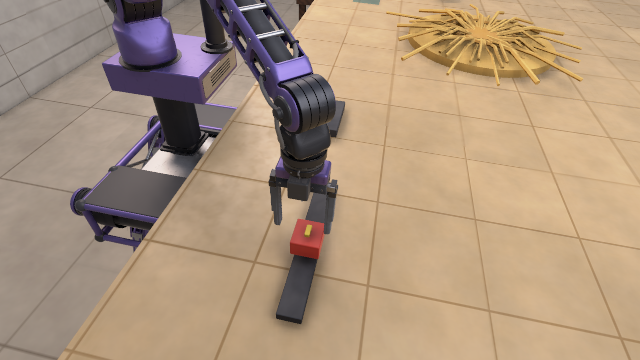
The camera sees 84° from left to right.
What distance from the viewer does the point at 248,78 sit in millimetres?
2707

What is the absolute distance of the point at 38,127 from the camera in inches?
84.16

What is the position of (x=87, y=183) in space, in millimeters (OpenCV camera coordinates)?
(-1189, 18, 1818)

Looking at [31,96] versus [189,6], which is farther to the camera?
[189,6]

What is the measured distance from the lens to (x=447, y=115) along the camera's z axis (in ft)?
3.642

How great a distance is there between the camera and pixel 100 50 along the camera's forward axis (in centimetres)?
289.1

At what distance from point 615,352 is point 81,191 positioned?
136.0 centimetres

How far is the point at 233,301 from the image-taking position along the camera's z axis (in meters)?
0.627

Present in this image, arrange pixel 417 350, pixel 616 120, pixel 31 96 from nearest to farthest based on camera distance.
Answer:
pixel 417 350, pixel 616 120, pixel 31 96

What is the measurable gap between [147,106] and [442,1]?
193.3 cm

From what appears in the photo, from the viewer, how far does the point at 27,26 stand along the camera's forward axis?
7.456 feet

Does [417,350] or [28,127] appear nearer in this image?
[417,350]

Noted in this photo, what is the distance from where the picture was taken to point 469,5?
194.2cm

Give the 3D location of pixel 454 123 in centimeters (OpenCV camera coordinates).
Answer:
(40.8, -17.2, 107.9)

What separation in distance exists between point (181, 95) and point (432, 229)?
709mm

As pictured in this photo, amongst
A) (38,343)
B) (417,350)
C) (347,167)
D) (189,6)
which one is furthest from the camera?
(189,6)

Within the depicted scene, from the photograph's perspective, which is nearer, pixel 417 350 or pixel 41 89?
pixel 417 350

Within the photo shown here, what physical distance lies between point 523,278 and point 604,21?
6.205 feet

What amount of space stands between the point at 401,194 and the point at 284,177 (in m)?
0.390

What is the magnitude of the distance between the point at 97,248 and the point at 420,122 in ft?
4.684

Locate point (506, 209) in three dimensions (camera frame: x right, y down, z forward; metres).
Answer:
(0.433, 0.068, 0.825)

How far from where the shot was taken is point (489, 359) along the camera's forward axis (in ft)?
1.890

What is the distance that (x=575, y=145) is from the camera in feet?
3.364
